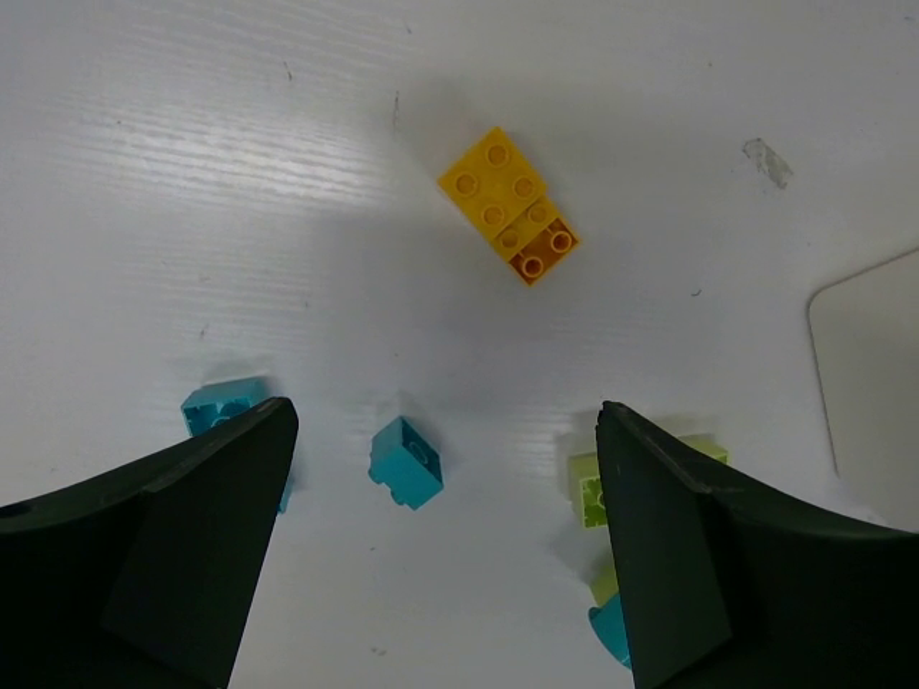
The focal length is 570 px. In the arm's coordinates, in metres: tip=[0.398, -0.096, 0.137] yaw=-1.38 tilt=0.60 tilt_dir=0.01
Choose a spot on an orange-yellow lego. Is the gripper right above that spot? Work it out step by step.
Orange-yellow lego: pixel (496, 187)
Going straight down, the gripper lands at: (414, 309)
Error right in the image ~ 0.030 m
Error up in the image ~ 0.056 m
Image right, in the arm's axes = (cos(yaw), sin(yaw)) = (cos(-1.38), sin(-1.38)) = (0.190, -0.982)
Image up, in the arm's axes = (-sin(yaw), cos(yaw)) = (0.982, 0.190)
Move = error right * image right + error up * image up = 0.030 * (0.190, -0.982) + 0.056 * (0.982, 0.190) = (0.061, -0.019) m
Target = tip + move = (0.398, -0.096) + (0.061, -0.019) = (0.459, -0.115) m
Length of the move = sqrt(0.061**2 + (-0.019)**2) = 0.064 m
Lined up (within 0.02 m)? 0.064 >= 0.02, so no
